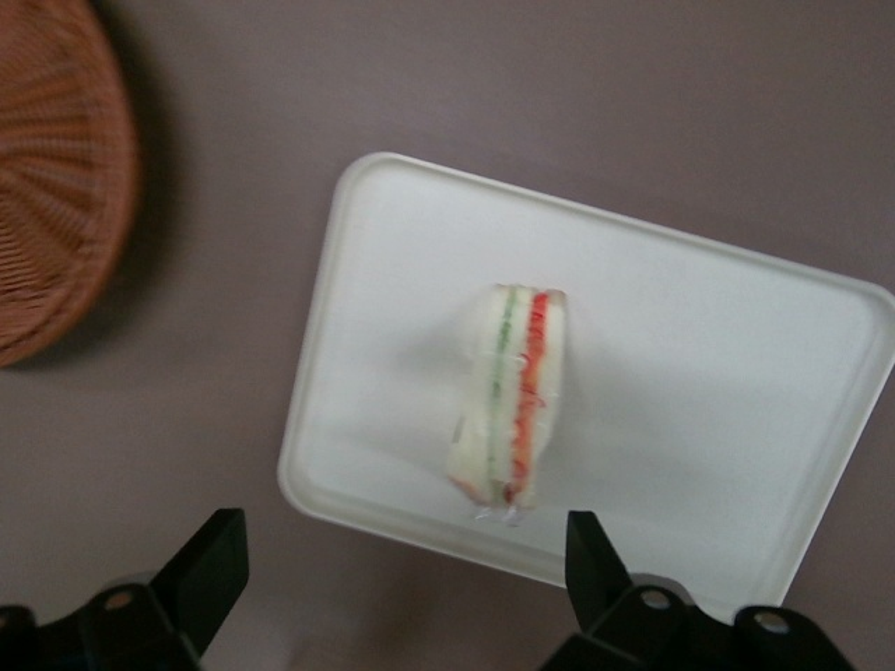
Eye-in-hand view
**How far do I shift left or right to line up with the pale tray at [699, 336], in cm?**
17.9 to the right

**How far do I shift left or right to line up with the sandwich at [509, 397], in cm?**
4.7 to the right

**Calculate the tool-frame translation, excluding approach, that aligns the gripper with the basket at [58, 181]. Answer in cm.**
25.1 to the left, 12.6 up

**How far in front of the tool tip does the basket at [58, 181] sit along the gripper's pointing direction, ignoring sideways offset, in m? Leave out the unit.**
0.224

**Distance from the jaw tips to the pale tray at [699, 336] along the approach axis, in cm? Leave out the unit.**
20.3

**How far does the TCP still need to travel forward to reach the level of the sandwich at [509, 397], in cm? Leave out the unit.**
15.3

